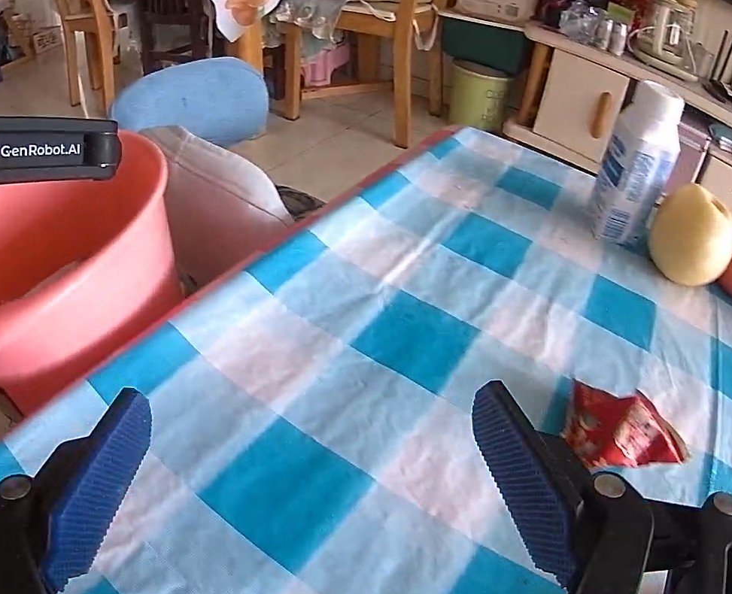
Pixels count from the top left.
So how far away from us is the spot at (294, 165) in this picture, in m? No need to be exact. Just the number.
1.30

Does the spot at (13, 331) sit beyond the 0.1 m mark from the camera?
Yes

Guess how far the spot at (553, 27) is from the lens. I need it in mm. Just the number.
1138

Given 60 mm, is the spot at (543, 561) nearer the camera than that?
No

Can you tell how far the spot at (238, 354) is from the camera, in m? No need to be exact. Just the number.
0.24

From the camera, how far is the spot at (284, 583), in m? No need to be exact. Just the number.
0.16

